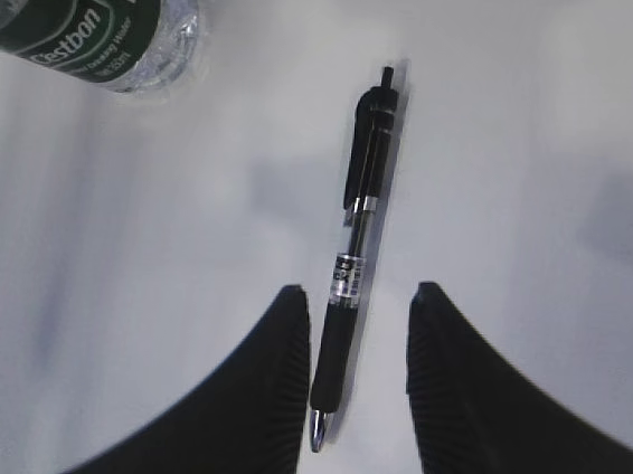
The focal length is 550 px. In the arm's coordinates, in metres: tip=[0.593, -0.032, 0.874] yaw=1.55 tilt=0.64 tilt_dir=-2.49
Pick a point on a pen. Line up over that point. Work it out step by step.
Pen: at (376, 107)
Spot straight below the gripper: (450, 267)
Offset right in the picture ≈ -0.027 m
Offset up in the picture ≈ 0.060 m
Picture right, in the arm's axes = (cos(yaw), sin(yaw)) = (cos(1.55), sin(1.55)) = (0.021, 1.000)
Picture up, in the arm's axes = (-sin(yaw), cos(yaw)) = (-1.000, 0.021)
Move = offset right × picture right + offset up × picture up = -0.027 × (0.021, 1.000) + 0.060 × (-1.000, 0.021) = (-0.061, -0.026) m
Goal = tip + move = (0.593, -0.032) + (-0.061, -0.026) = (0.532, -0.058) m
Distance to move = √((-0.061)² + (-0.026)²) = 0.066 m
Lined up to begin with (within 0.02 m)? 0.066 ≥ 0.02, so no
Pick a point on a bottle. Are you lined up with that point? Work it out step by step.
Bottle: at (105, 18)
Spot straight below the gripper: (450, 267)
Offset right in the picture ≈ -0.124 m
Offset up in the picture ≈ 0.096 m
Picture right, in the arm's axes = (cos(yaw), sin(yaw)) = (cos(1.55), sin(1.55)) = (0.021, 1.000)
Picture up, in the arm's axes = (-sin(yaw), cos(yaw)) = (-1.000, 0.021)
Move = offset right × picture right + offset up × picture up = -0.124 × (0.021, 1.000) + 0.096 × (-1.000, 0.021) = (-0.099, -0.122) m
Goal = tip + move = (0.593, -0.032) + (-0.099, -0.122) = (0.494, -0.154) m
Distance to move = √((-0.099)² + (-0.122)²) = 0.157 m
Lined up (within 0.02 m)? 0.157 ≥ 0.02, so no
